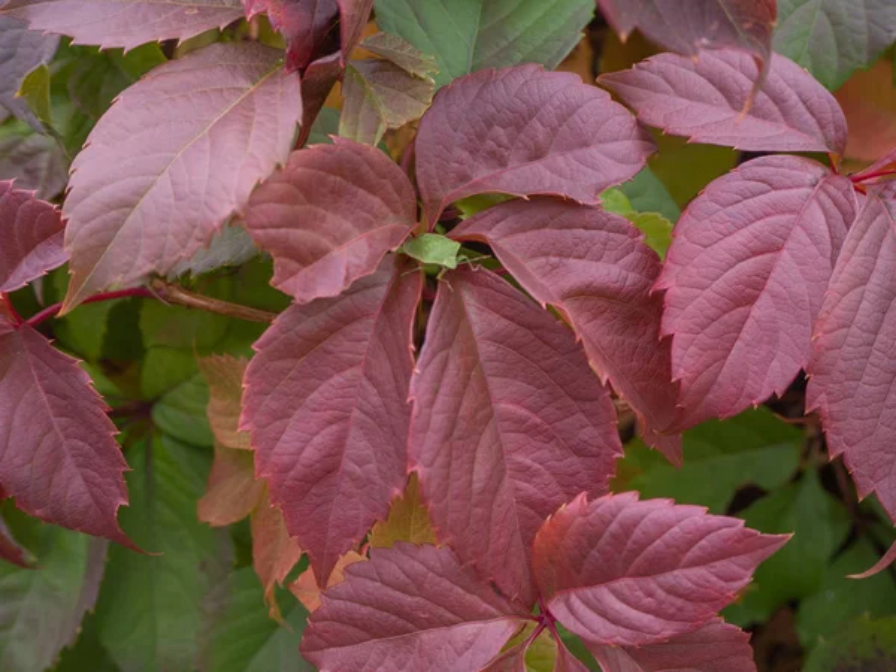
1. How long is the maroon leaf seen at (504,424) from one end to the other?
about 6.7 centimeters
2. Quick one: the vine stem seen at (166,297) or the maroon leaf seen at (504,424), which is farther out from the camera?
the vine stem
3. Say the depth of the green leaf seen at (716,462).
about 38.2 centimeters
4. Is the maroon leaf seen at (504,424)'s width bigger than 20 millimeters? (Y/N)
Y
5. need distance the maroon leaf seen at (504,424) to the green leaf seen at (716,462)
about 14.6 centimeters
